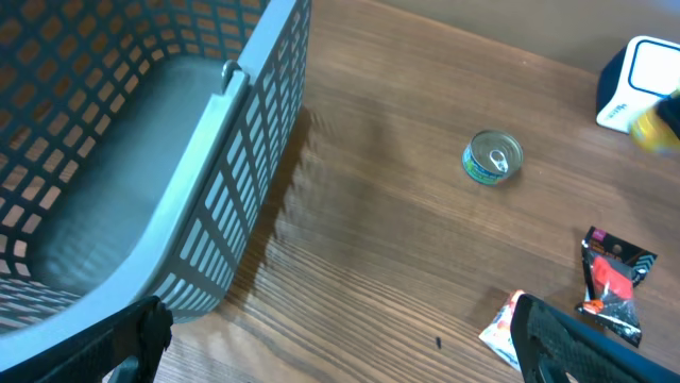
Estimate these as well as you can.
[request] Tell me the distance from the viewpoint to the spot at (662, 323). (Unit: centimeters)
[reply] It's roughly 41.8 cm from the lens.
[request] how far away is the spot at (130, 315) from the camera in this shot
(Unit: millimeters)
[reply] Depth: 80 mm.
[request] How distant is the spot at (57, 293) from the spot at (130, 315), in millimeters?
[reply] Around 343 mm, point to point.
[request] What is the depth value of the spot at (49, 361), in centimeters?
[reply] Close to 6.2 cm.
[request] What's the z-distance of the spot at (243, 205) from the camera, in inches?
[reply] About 12.6 in from the camera.
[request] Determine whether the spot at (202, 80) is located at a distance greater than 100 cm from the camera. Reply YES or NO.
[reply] NO
